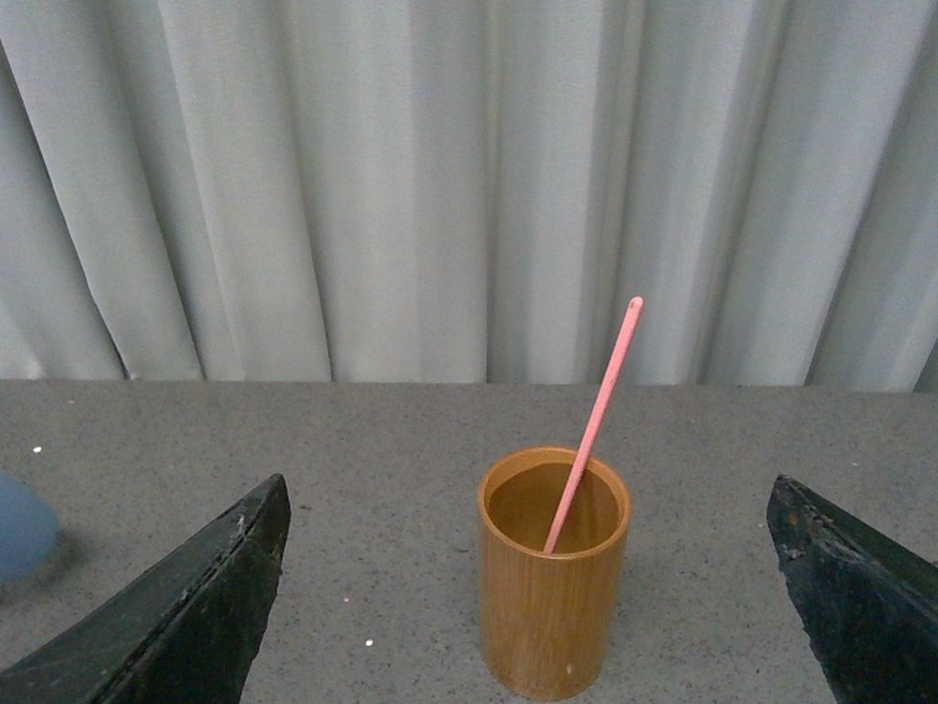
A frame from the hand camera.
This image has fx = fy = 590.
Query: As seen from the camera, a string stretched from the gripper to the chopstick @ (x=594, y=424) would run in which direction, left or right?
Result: right
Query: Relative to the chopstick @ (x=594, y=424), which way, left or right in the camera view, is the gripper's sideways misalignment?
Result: left
